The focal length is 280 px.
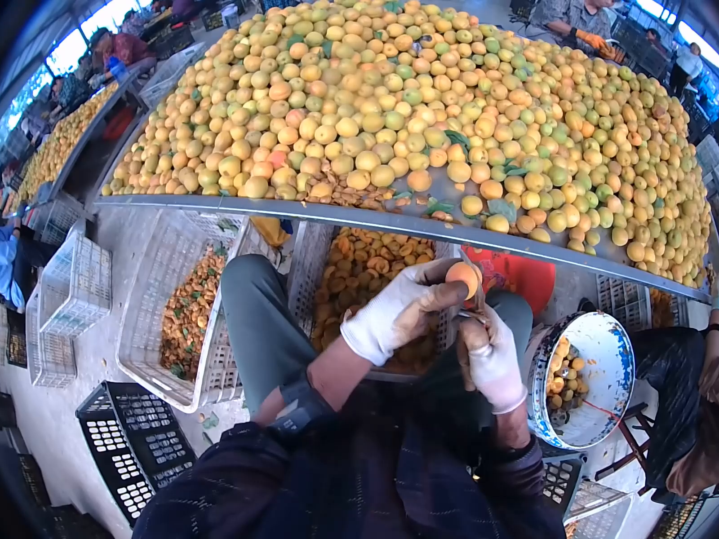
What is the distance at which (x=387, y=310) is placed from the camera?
0.273 metres

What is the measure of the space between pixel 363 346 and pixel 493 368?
5.52 inches

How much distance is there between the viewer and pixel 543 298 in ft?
2.328

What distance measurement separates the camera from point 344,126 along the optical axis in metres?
0.476

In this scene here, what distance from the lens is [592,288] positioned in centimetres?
78.3

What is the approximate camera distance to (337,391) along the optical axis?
0.913 ft

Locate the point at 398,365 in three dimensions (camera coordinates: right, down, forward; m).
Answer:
(0.092, 0.232, 0.637)

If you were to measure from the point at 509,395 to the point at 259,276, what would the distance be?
0.380 m

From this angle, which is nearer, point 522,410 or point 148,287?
point 522,410

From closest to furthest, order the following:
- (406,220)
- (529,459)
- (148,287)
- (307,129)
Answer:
1. (529,459)
2. (406,220)
3. (307,129)
4. (148,287)

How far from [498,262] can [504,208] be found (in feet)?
1.623

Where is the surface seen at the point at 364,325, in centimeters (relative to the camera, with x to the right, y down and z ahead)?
(0.5, 5.7, 28.0)

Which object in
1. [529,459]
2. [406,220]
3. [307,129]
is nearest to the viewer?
[529,459]

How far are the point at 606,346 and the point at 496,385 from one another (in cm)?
53.2

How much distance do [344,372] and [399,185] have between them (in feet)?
1.136

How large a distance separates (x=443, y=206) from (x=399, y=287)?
25.0 centimetres

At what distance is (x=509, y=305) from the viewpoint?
0.404m

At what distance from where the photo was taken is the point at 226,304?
41.4 centimetres

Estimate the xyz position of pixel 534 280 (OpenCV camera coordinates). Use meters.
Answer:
(0.546, 0.034, 0.740)

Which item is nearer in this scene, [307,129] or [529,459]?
[529,459]

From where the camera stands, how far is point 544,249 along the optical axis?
37.4cm

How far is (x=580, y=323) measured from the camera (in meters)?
0.520
